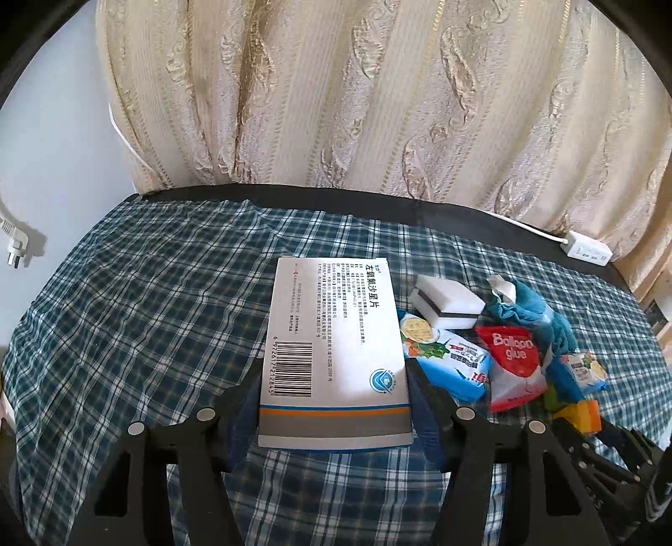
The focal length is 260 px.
| estimated depth of the plaid tablecloth at x=146, y=318 (inches) | 7.9 |
| depth reading for the white medicine box at x=333, y=348 (inches) | 4.3 |
| the spot at x=532, y=411 depth from viewpoint (inches) | 6.3 |
